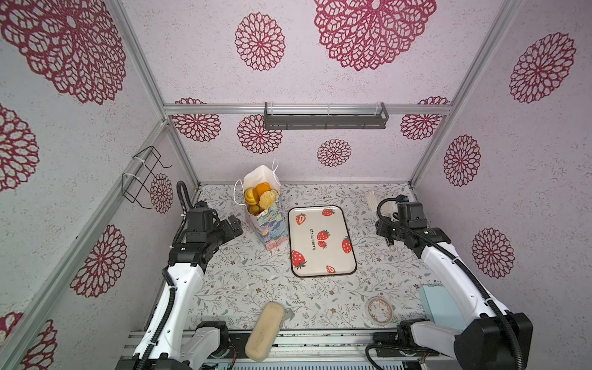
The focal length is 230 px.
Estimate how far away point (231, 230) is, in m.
0.69
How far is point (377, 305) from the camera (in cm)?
84.5
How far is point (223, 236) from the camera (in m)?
0.69
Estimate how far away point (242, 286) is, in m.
0.89
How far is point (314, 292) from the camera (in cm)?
87.5
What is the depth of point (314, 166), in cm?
122.2
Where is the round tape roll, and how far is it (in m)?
(379, 311), 0.832 m
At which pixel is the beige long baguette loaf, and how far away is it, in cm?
(270, 317), 79.2 cm
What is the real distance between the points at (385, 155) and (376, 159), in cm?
4.4
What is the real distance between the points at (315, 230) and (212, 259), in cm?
46.1
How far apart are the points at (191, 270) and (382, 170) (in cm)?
107.3
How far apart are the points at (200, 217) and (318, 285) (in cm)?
54.0
